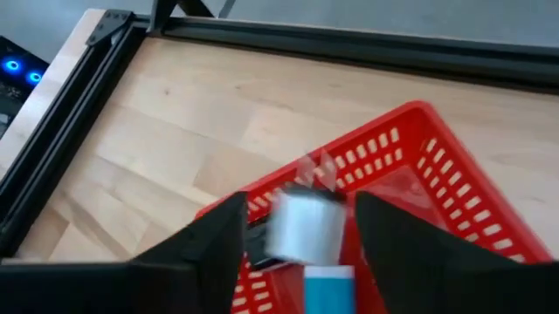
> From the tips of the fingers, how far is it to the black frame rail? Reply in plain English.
Distance from the fingertips to the black frame rail: 0.171 m.
